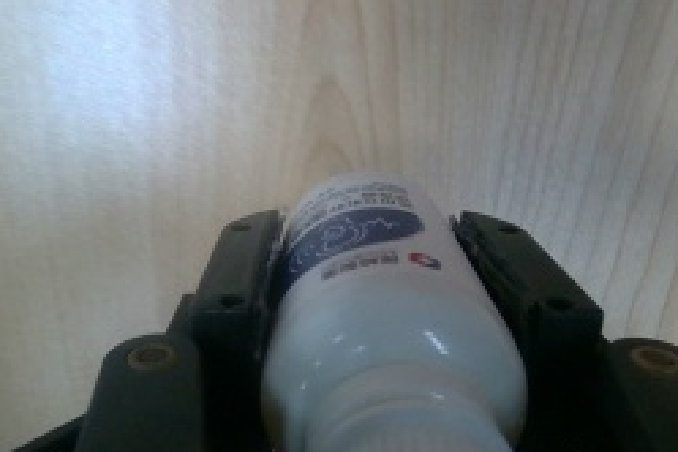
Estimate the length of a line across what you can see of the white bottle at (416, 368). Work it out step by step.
Physical size ≈ 3.1 cm
Edges: (265, 368), (521, 368)
Size in pixels = 521 - 265 = 256 px
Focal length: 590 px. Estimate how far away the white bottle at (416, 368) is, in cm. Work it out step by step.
Depth = focal length * physical size / size in pixels = 590 * 3.1 / 256 = 7.1 cm
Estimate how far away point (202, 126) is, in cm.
14.8
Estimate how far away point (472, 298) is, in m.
0.076
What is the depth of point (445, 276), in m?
0.078
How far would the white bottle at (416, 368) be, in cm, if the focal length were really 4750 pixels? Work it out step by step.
Depth = focal length * physical size / size in pixels = 4750 * 3.1 / 256 = 57.5 cm
